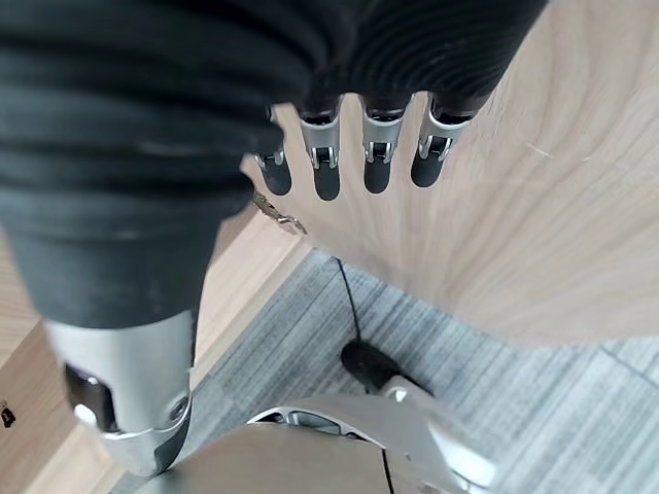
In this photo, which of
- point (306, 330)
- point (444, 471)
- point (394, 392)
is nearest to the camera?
point (444, 471)

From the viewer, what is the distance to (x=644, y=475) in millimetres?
491

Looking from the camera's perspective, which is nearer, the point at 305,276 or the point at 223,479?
the point at 223,479

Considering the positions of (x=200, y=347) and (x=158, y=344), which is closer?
(x=158, y=344)

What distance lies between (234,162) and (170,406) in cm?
6.3

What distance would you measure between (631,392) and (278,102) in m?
0.742

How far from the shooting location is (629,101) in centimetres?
10.4

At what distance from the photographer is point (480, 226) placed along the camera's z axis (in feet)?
0.768

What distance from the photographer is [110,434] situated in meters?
0.074

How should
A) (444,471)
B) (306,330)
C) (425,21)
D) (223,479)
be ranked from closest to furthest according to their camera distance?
1. (425,21)
2. (223,479)
3. (444,471)
4. (306,330)

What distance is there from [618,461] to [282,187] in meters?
0.705

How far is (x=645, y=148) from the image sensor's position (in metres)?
0.115

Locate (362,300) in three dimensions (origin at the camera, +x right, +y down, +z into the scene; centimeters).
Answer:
(9.9, 7.6, 64.4)

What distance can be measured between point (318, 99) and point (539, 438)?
2.190 feet

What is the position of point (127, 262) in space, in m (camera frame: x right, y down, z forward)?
(-0.031, 0.000, 0.054)

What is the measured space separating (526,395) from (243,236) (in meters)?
0.583

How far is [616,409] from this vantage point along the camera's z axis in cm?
51.9

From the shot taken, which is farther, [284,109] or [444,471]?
[284,109]

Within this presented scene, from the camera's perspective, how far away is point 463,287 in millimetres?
389

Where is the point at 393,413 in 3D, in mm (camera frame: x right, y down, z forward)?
(69, 130, 277)

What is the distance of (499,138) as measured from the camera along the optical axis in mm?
150

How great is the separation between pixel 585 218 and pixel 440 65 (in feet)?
0.487

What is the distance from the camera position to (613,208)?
150 mm
